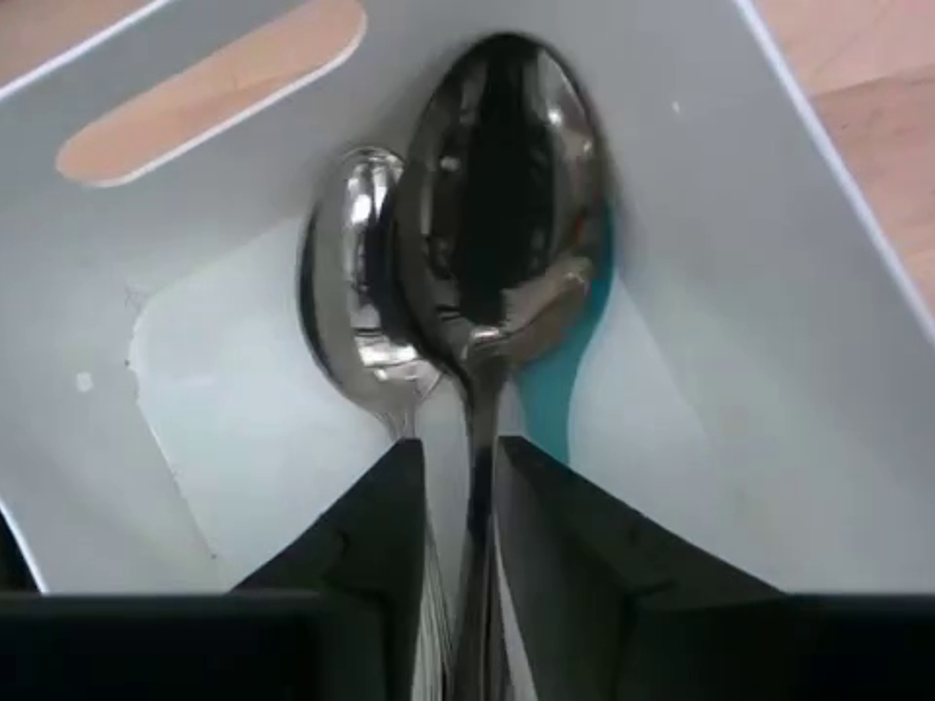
Which appears later when sweeping across the photo from left to right, the large steel spoon at pixel column 501, row 176 or the smaller spoon at pixel column 353, row 283?
[1] the large steel spoon [2] the smaller spoon

1

Which piece, left or right, would the smaller spoon at pixel column 353, row 283 land in if the picture were sliced top to bottom at a point between the large steel spoon at pixel column 501, row 176 and the smaller spoon at pixel column 353, row 283?
[1] right [2] left

2

